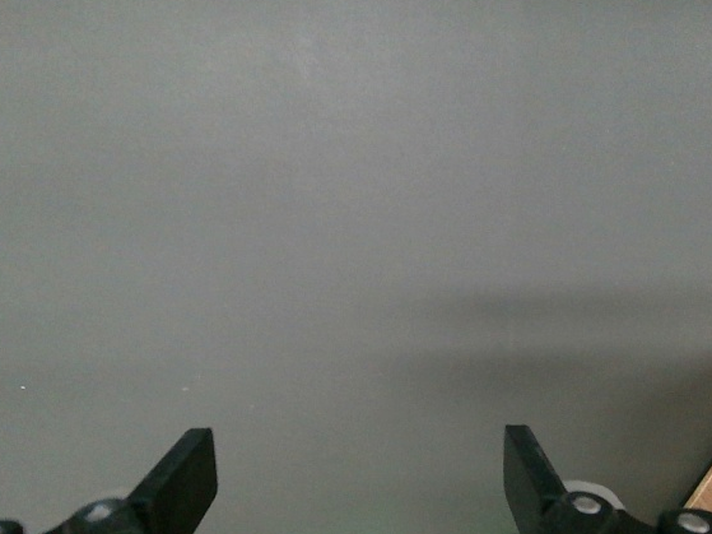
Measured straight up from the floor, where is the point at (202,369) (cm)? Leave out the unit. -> 0.0
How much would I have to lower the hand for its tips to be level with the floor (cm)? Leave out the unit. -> 37.2
